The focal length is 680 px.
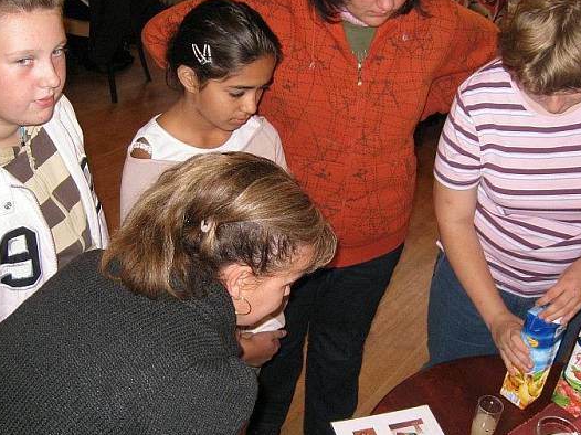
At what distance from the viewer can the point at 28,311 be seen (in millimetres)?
1012

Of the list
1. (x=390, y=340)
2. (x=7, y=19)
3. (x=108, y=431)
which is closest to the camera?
(x=108, y=431)

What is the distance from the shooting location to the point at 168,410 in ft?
3.06

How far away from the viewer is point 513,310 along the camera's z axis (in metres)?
1.64

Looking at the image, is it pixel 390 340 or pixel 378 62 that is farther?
pixel 390 340

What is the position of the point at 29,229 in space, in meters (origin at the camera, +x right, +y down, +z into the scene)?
(-0.48, 0.02, 1.28)

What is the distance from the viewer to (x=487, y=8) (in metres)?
3.86

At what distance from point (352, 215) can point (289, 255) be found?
0.59 m

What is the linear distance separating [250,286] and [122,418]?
28 cm

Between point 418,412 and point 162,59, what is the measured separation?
980 millimetres

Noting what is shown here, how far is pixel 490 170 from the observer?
4.75 feet

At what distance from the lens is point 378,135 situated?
156cm

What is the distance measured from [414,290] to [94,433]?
228 cm

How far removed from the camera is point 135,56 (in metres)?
5.32

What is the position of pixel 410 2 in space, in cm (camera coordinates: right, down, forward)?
(26, -47, 148)

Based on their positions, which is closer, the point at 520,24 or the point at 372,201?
the point at 520,24

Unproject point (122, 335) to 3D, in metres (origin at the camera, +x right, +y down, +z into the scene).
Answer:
(-0.23, 0.16, 0.95)

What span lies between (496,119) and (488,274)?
354 mm

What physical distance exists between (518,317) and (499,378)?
0.50 ft

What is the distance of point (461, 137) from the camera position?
1438mm

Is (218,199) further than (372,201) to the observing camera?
No

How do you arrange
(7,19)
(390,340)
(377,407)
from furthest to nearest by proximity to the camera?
(390,340) → (377,407) → (7,19)

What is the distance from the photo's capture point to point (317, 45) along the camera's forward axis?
1508 millimetres
